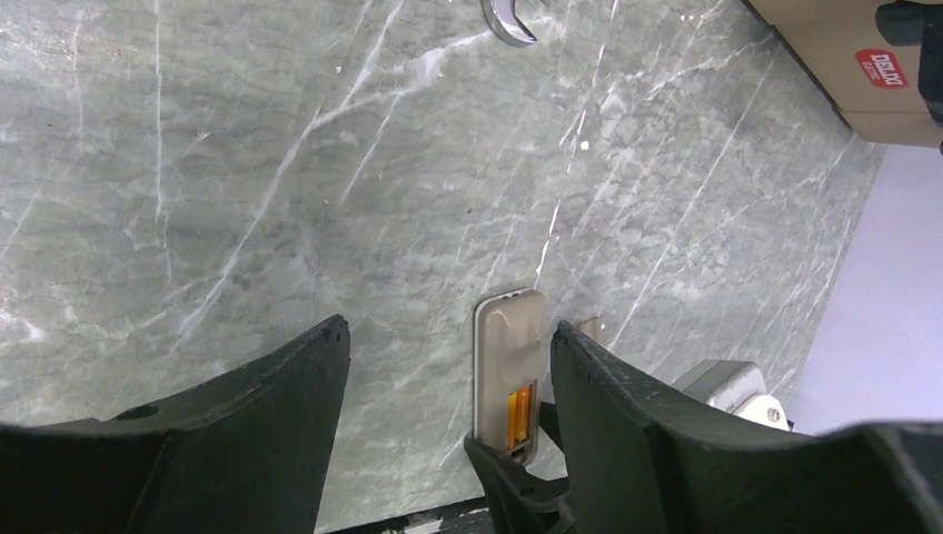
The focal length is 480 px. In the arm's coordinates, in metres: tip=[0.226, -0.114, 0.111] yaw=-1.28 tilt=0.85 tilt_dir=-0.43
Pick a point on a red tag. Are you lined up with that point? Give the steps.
Red tag: at (879, 63)
Going straight down, the gripper lands at: (327, 256)
Error right in the picture ≈ 0.429 m
Error up in the picture ≈ 0.112 m
Picture right, in the arm's axes = (cos(yaw), sin(yaw)) = (cos(-1.28), sin(-1.28)) = (0.287, -0.958)
Picture up, in the arm's axes = (-sin(yaw), cos(yaw)) = (0.958, 0.287)
Move = error right * picture right + error up * picture up = 0.429 * (0.287, -0.958) + 0.112 * (0.958, 0.287) = (0.230, -0.379) m
New position = tip + move = (0.226, -0.114) + (0.230, -0.379) = (0.456, -0.493) m
Distance to move = sqrt(0.230^2 + (-0.379)^2) = 0.443 m
Lined up (within 0.02 m)? 0.443 >= 0.02, so no
